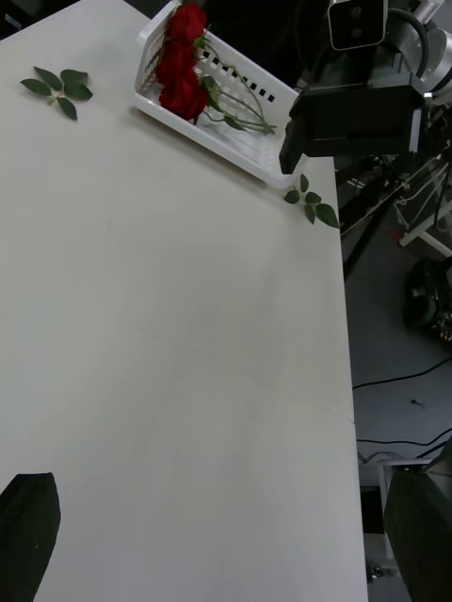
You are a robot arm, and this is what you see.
[request] If I'm looking through this camera, how far away is the red flowers at <184, 66>, in centimetres?
[reply] 71.8 centimetres.
[request] If I'm looking through this camera, how far away is the spot at pixel <83, 579>, in centimetres?
[reply] 29.6 centimetres.
[request] If I'm looking through this camera, how far away is the spot at pixel <34, 318>, in centimetres?
[reply] 39.0 centimetres.
[request] If I'm looking through this camera, how far away is the spot at pixel <353, 581>, in centimetres?
[reply] 40.8 centimetres.
[request] If I'm looking through this camera, how far away is the spot at pixel <361, 328>, in centimetres?
[reply] 202.7 centimetres.
[request] If I'm looking through this camera, how far away is the spot at pixel <199, 180>, in centimetres?
[reply] 67.2 centimetres.
